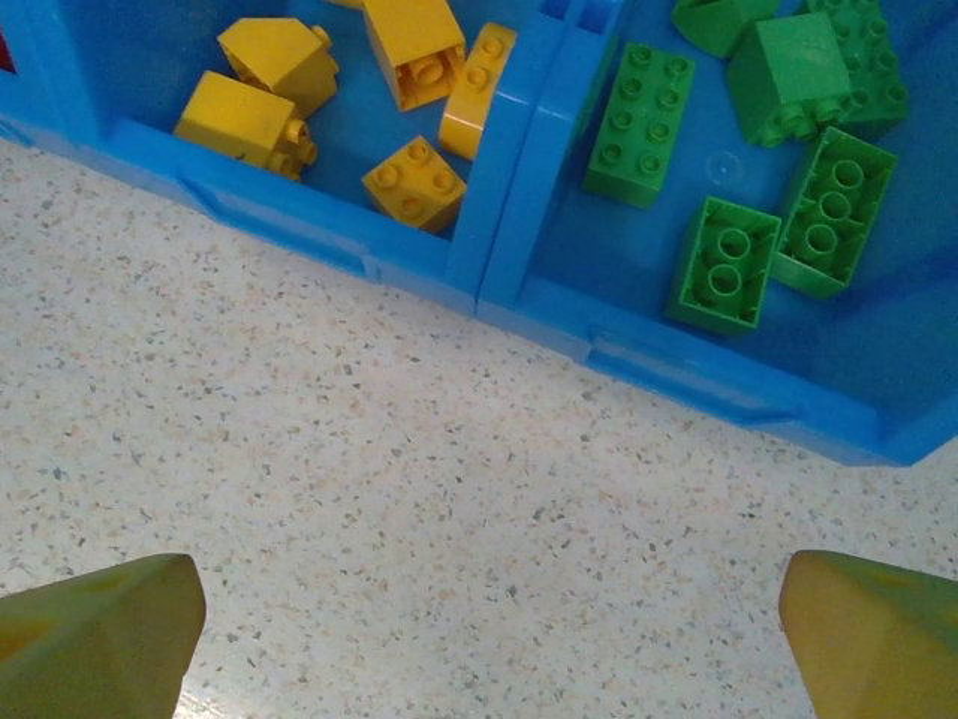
### Would the robot find the green brick at (x=626, y=171) narrow enough for its fingers, which open to 2 inches?
(a) No (b) Yes
(b)

### To reach the green brick at (x=626, y=171), which way would the yellow brick at (x=413, y=186) need to slide across the image, right or left?
(a) left (b) right
(b)

